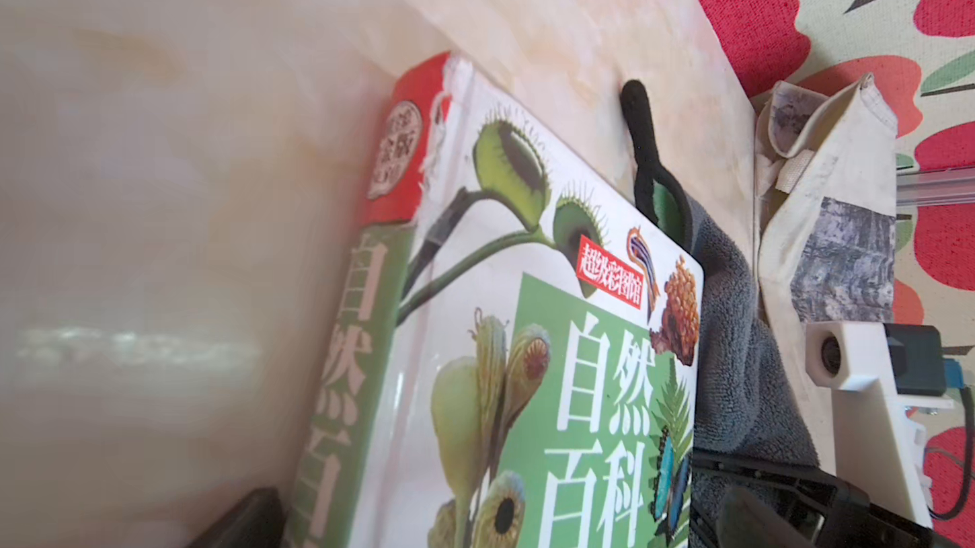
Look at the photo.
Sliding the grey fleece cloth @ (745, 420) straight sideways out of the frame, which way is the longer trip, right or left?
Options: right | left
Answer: left
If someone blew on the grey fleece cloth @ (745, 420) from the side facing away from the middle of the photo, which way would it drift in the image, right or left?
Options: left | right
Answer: left
